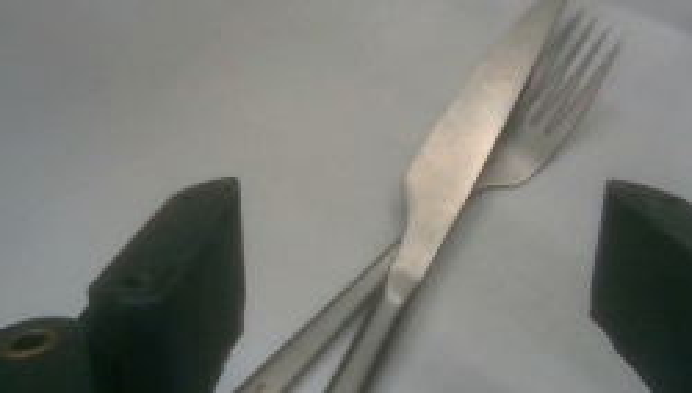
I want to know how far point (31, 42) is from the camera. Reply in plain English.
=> Along the camera's viewing axis, point (31, 42) is 27.2 cm out.
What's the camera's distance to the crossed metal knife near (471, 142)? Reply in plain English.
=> In camera coordinates, the crossed metal knife near (471, 142) has a depth of 19.3 cm.
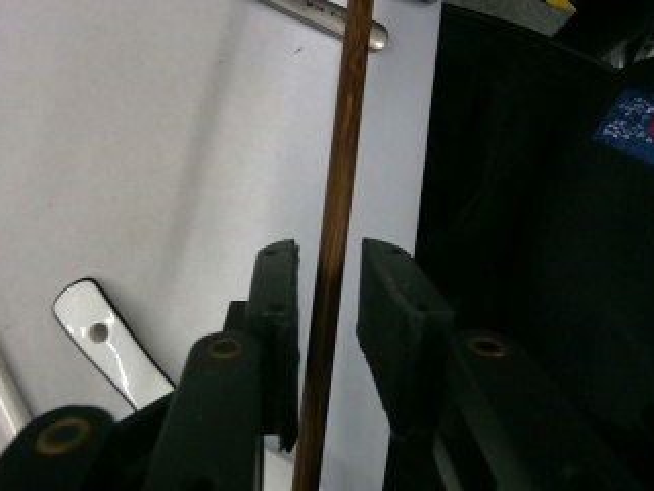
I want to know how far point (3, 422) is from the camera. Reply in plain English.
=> Along the camera's viewing axis, point (3, 422) is 13.4 cm out.
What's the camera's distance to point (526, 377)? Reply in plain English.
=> In camera coordinates, point (526, 377) has a depth of 6.5 cm.
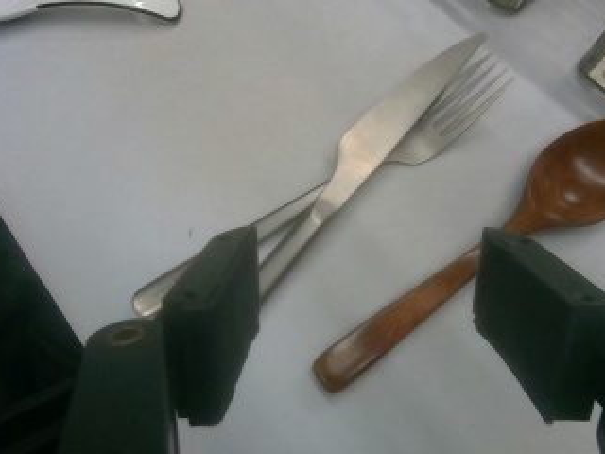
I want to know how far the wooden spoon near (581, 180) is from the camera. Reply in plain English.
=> Along the camera's viewing axis, the wooden spoon near (581, 180) is 17.2 cm out.
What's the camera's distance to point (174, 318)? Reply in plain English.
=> In camera coordinates, point (174, 318) has a depth of 7.1 cm.
